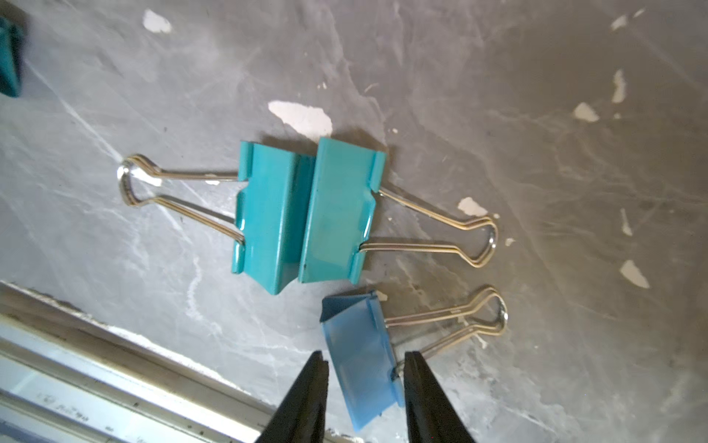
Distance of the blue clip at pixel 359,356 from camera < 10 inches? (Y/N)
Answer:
Y.
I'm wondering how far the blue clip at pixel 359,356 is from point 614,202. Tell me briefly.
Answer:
Close to 4.9 inches.
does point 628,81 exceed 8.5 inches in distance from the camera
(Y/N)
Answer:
N.
